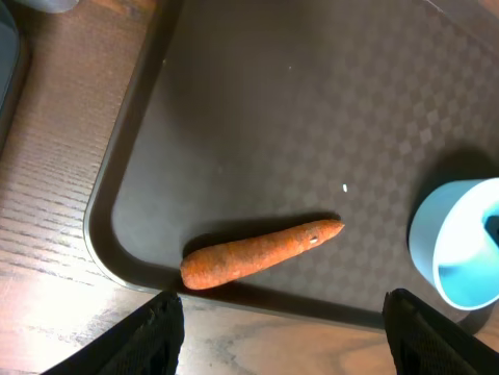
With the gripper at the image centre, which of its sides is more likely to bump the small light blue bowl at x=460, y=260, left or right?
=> right
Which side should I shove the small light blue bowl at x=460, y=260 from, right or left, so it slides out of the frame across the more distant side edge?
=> right
